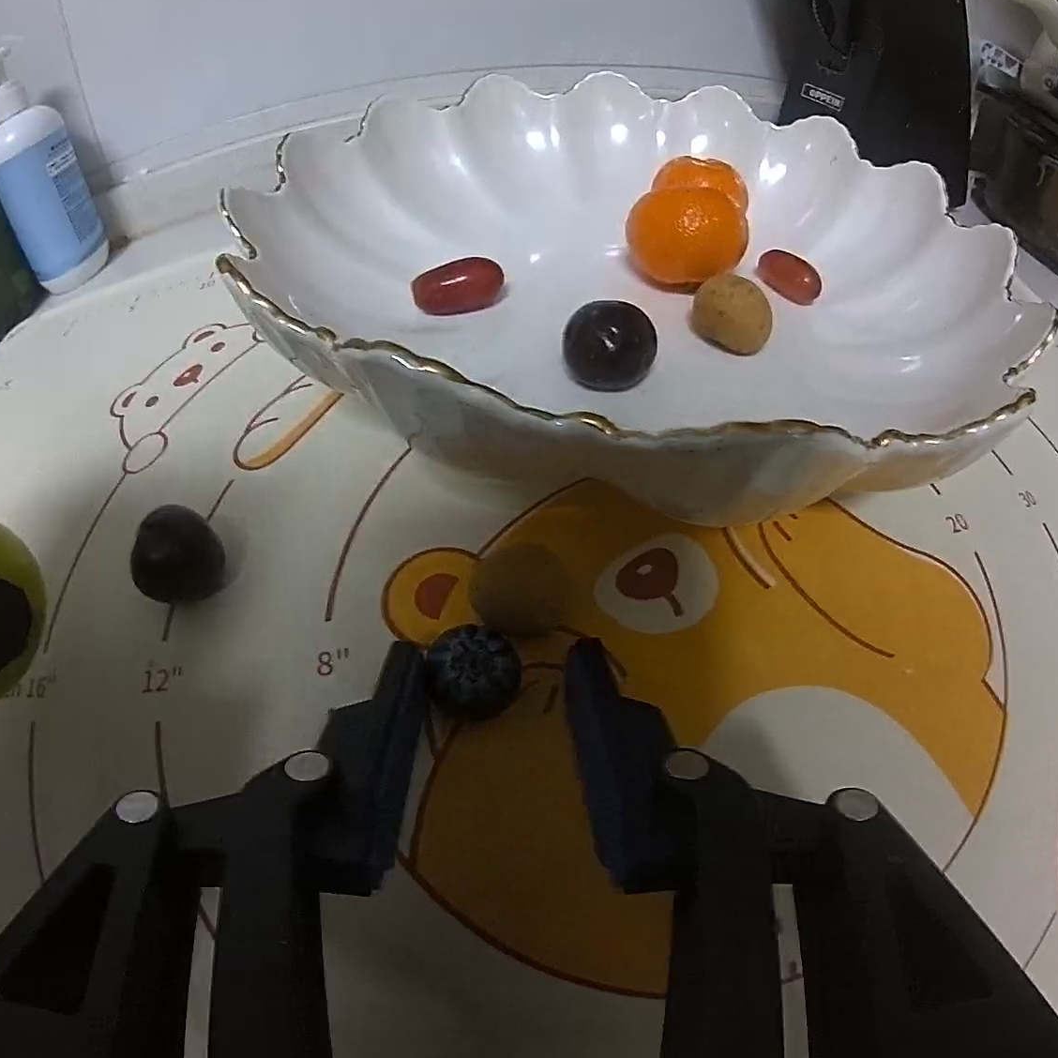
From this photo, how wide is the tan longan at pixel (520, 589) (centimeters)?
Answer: 2.3 centimeters
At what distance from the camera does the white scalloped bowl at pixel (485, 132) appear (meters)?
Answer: 0.250 meters
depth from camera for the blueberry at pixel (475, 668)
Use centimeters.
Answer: 11.8 centimeters
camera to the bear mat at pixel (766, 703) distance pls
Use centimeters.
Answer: 12.0 centimeters
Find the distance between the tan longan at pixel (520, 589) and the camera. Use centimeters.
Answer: 12.6 centimeters
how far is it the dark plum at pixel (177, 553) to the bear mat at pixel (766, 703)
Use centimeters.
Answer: 15.0 centimeters
